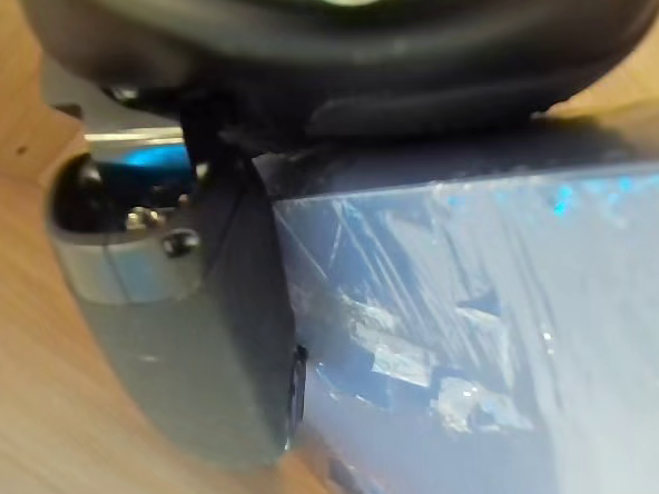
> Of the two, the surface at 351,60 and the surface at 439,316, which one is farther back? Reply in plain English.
As for the surface at 351,60 and the surface at 439,316, the farther away is the surface at 439,316.
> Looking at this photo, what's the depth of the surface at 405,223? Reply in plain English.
The range from the camera to the surface at 405,223 is 0.06 m.
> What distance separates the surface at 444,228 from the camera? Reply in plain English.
Relative to the camera, the surface at 444,228 sits at a depth of 0.06 m.
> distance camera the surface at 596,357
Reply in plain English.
In this image, the depth of the surface at 596,357 is roughly 0.06 m.
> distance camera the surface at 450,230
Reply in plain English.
From the viewpoint of this photo, the surface at 450,230 is 0.06 m away.
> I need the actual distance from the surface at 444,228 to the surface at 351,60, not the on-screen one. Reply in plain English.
The estimated distance from the surface at 351,60 to the surface at 444,228 is 0.03 m.
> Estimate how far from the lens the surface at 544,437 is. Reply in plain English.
The picture puts the surface at 544,437 at a depth of 0.07 m.
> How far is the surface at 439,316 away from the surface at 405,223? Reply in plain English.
The surface at 439,316 and the surface at 405,223 sit about 0.02 m from each other.
